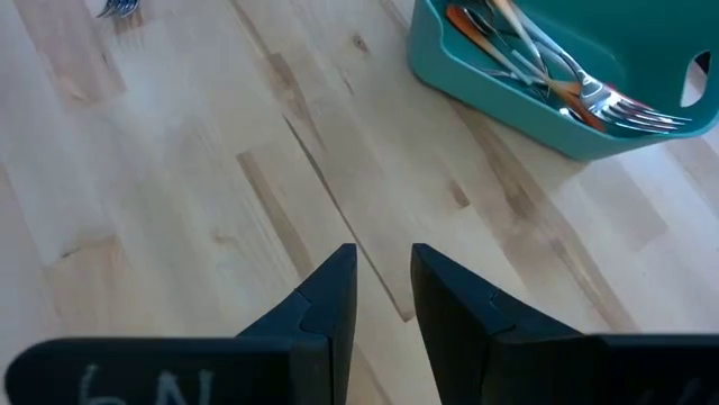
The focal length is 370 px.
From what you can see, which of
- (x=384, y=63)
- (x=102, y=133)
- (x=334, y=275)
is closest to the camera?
(x=334, y=275)

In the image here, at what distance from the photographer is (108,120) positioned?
9.91 inches

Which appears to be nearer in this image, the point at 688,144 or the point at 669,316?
the point at 669,316

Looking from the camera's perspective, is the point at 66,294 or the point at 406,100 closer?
the point at 66,294

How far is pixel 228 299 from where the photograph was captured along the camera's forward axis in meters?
0.230

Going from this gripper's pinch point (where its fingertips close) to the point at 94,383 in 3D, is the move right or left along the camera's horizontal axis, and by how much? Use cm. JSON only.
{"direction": "left", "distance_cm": 3.5}

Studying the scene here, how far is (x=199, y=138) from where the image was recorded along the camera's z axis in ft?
0.841

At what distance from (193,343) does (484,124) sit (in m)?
0.289

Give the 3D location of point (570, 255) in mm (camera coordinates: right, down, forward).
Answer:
(156, 39, 267)

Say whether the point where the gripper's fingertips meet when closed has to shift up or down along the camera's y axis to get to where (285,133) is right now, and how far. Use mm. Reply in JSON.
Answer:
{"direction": "up", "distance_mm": 68}

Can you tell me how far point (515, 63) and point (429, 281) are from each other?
26.4 cm

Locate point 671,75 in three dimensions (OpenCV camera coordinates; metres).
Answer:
(0.231, -0.093, 0.268)

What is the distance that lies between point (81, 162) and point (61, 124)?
0.033m

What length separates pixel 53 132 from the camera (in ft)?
0.803

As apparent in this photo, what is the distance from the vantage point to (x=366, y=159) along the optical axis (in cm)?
26.8

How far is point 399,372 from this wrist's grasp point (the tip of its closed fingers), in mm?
151

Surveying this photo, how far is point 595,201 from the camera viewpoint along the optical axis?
11.10 inches

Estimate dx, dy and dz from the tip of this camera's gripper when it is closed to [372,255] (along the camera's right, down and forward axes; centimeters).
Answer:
(0.0, 1.7, 14.0)

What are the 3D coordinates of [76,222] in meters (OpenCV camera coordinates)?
(-0.178, 0.012, 0.231)

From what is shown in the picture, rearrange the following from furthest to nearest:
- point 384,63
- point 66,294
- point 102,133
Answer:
point 384,63
point 102,133
point 66,294

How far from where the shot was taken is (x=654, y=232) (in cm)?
28.1

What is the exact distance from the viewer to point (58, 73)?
0.842ft

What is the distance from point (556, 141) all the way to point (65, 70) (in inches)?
14.07

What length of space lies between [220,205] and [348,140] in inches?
3.95

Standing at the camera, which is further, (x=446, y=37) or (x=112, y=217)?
(x=446, y=37)

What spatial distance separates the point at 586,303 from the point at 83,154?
0.361 m

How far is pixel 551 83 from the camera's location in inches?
11.07
